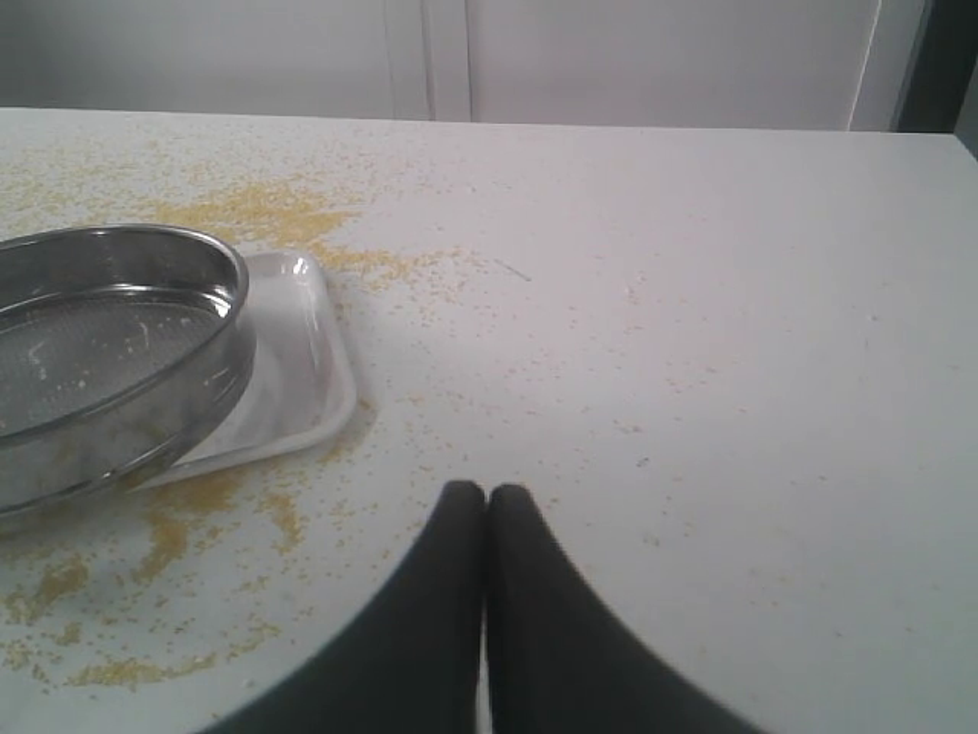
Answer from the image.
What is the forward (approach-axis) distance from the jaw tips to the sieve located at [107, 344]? roughly 30.2 cm
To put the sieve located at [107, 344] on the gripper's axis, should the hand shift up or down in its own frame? down
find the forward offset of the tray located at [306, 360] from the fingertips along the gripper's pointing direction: roughly 29.0 cm
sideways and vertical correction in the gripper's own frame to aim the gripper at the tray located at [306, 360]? left 9.7 cm; down 8.8 cm
